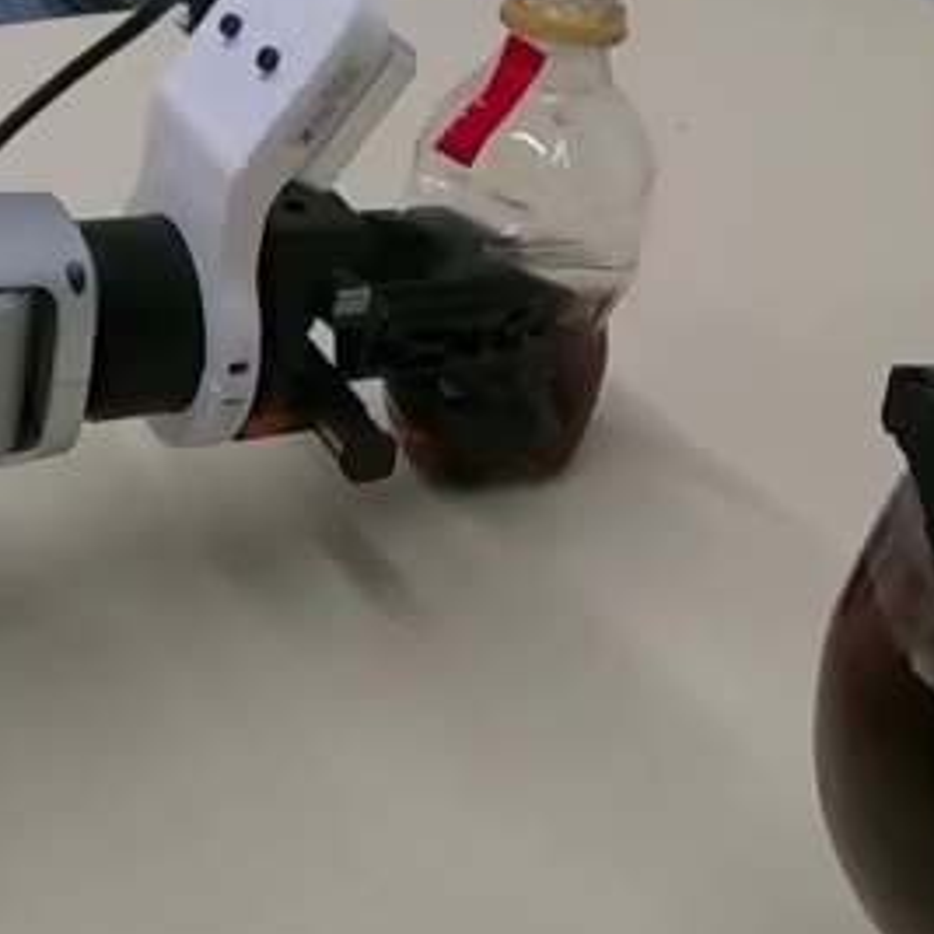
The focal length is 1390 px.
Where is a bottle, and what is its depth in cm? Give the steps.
Position in the image: (533, 148)
Endpoints: (411, 196), (641, 239)
Apparent size = √((641 − 411)² + (239 − 196)²) = 234 px
Real size ≈ 6.8 cm
Depth = focal length × real size / apparent size = 1390 × 6.8 / 234 = 40.4 cm
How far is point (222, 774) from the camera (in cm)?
31.6
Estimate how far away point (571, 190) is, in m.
0.38
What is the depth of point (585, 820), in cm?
31.3
